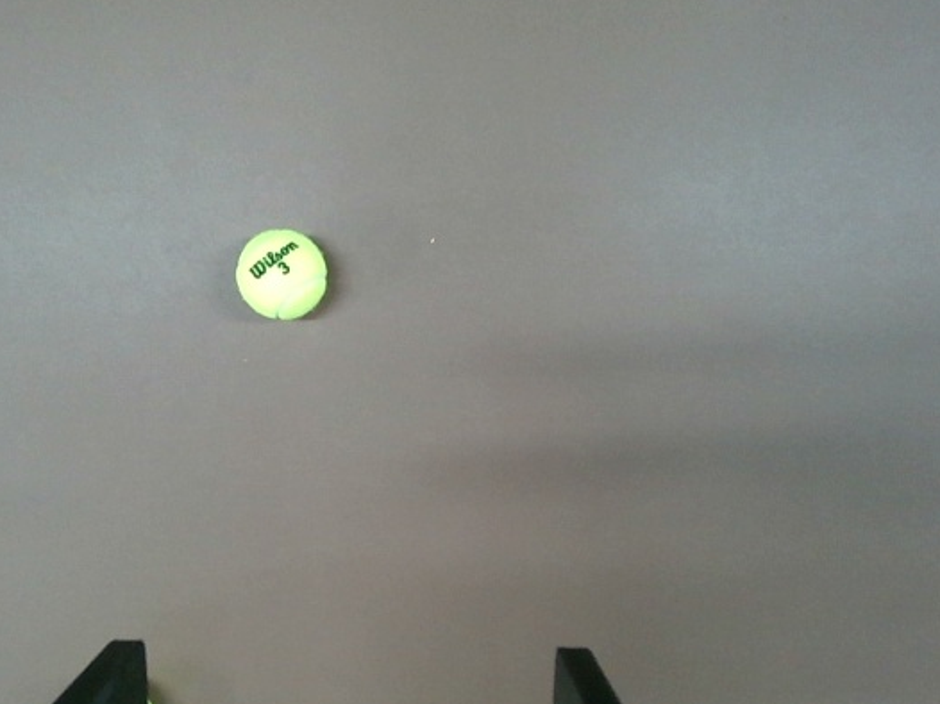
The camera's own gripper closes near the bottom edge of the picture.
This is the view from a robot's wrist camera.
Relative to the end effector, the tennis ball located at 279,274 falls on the left.
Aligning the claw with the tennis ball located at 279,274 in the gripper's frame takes 75 mm left and 141 mm up.
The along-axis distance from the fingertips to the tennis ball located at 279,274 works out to 357 mm.
